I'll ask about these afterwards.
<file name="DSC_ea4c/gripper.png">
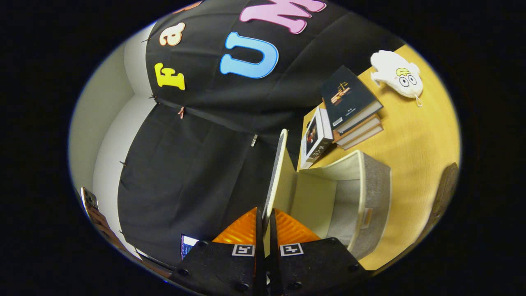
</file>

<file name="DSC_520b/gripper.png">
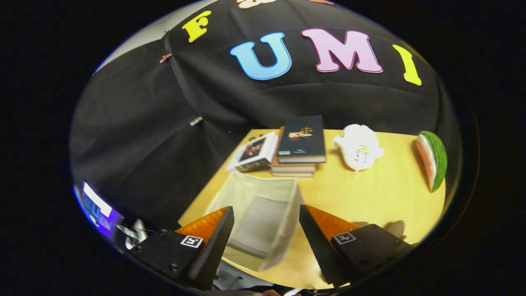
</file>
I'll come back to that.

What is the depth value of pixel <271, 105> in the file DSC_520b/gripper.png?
77 cm
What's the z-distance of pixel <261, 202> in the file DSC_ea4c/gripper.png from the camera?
97 cm
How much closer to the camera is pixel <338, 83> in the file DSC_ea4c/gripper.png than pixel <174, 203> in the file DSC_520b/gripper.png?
38 cm
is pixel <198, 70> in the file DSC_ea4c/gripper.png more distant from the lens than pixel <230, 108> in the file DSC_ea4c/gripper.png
no
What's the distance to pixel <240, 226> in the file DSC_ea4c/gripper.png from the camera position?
9 cm
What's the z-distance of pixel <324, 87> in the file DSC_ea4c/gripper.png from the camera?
45 cm
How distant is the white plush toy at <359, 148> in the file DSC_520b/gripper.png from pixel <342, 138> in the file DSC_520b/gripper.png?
8 cm
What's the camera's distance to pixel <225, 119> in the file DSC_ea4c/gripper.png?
103 cm
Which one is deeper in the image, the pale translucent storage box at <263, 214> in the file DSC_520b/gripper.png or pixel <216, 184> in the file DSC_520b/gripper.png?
pixel <216, 184> in the file DSC_520b/gripper.png
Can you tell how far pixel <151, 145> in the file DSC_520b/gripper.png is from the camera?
66 cm
